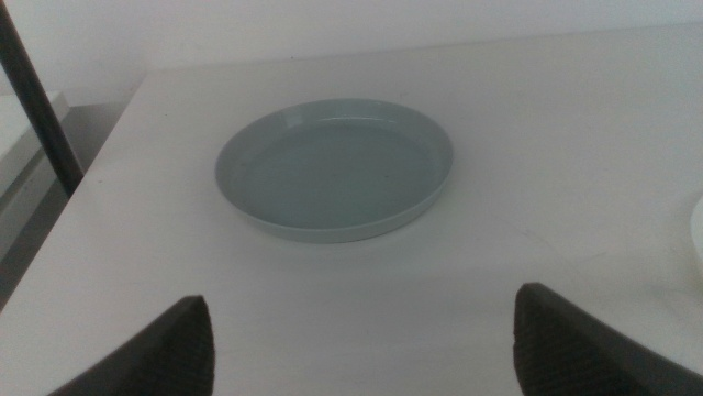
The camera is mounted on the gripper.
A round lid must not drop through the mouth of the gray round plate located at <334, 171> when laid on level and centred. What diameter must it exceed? 18.3 cm
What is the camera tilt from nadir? 54 deg
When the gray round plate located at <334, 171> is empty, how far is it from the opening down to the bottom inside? 1.5 cm
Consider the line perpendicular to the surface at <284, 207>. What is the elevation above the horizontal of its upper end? 90 deg
